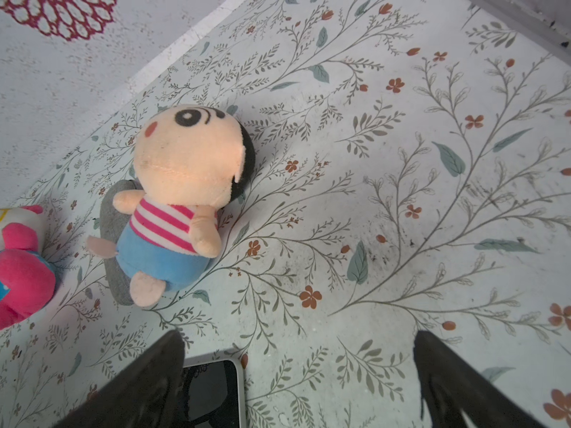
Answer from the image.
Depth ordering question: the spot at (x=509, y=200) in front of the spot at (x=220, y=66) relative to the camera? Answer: yes
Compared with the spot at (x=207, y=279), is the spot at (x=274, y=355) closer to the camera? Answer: yes
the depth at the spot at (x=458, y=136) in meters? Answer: The spot at (x=458, y=136) has a depth from the camera of 0.194 m.
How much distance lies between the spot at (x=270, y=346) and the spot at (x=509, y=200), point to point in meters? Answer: Measured in 3D, the distance from the spot at (x=270, y=346) to the spot at (x=509, y=200) is 0.219 m.
